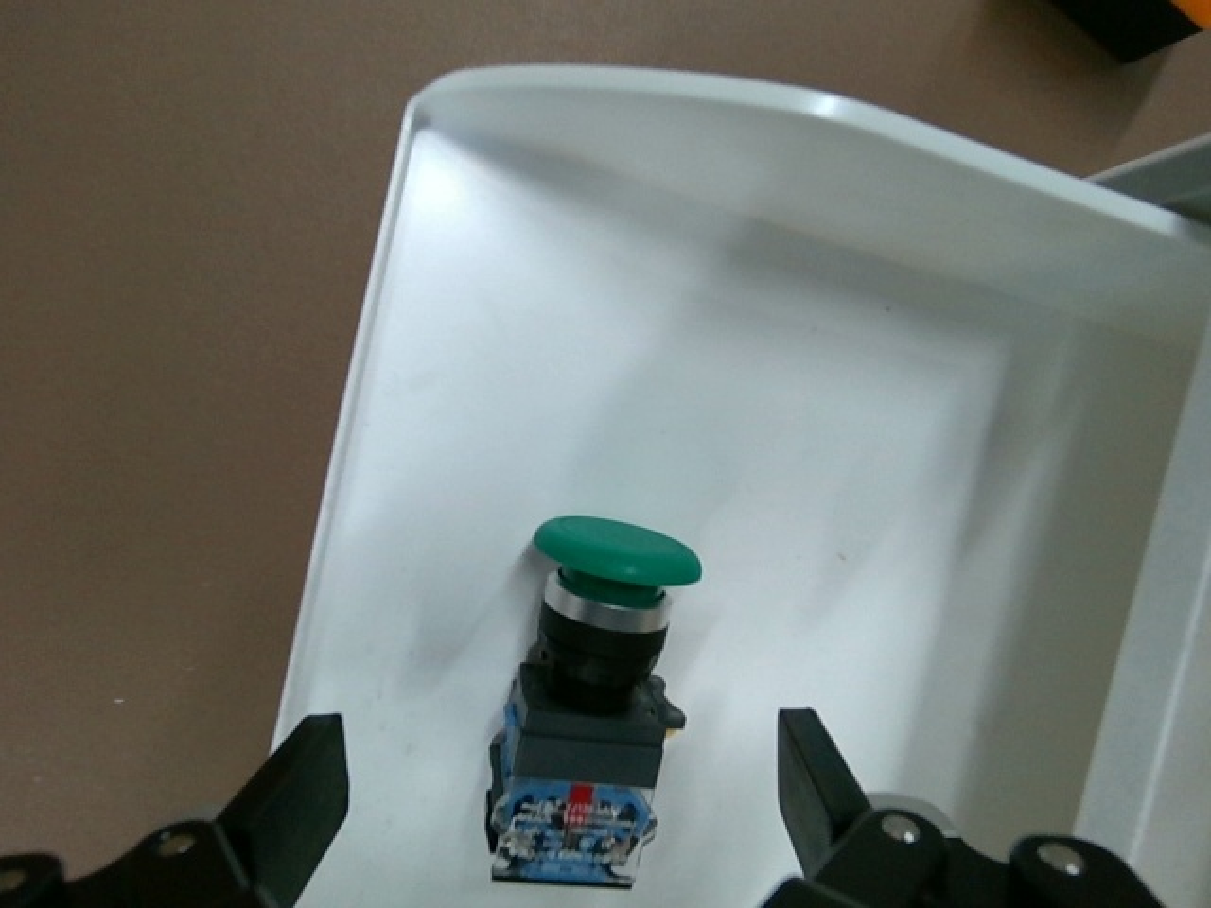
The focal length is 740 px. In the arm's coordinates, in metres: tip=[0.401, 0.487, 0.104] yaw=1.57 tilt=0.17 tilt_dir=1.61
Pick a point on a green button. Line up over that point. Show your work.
Green button: pixel (602, 666)
Where the gripper would land: (561, 723)
Gap right in the image ≈ 0.009 m
Gap up in the image ≈ 0.014 m
Image right, in the arm's axes = (cos(yaw), sin(yaw)) = (cos(1.57), sin(1.57)) = (0.001, 1.000)
Image up, in the arm's axes = (-sin(yaw), cos(yaw)) = (-1.000, 0.001)
Move = gap right * image right + gap up * image up = 0.009 * (0.001, 1.000) + 0.014 * (-1.000, 0.001) = (-0.014, 0.009) m
Target = tip + move = (0.401, 0.487) + (-0.014, 0.009) = (0.387, 0.496) m
Distance to move = sqrt((-0.014)^2 + 0.009^2) = 0.017 m
Lined up to begin with (within 0.02 m)? 0.017 < 0.02, so yes
